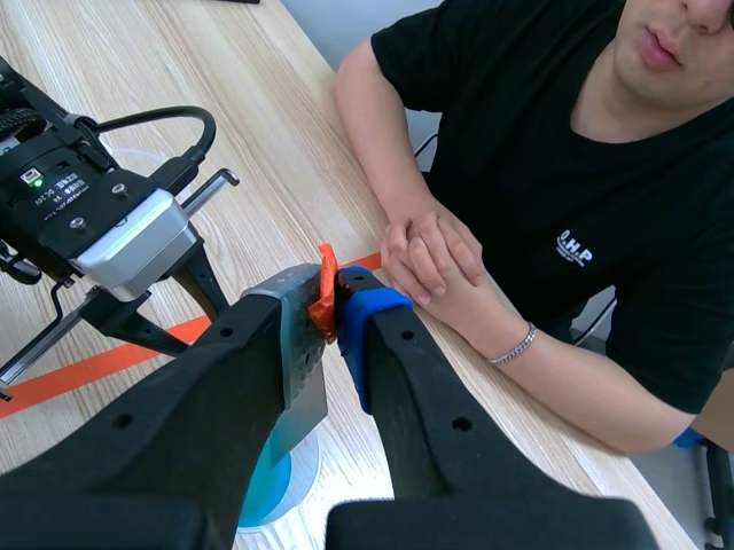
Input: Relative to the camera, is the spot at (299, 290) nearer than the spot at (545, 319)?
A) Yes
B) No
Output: A
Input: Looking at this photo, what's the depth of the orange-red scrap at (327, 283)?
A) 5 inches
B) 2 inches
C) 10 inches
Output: A
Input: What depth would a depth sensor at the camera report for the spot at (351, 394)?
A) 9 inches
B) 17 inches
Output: B
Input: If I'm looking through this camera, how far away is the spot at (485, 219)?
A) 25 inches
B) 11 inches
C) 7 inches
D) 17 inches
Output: A
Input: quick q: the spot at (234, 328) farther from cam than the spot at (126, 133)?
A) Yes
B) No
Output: B
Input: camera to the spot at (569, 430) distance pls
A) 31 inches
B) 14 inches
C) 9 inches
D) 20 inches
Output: D
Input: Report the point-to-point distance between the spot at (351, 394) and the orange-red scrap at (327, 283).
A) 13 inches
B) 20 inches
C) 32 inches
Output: A
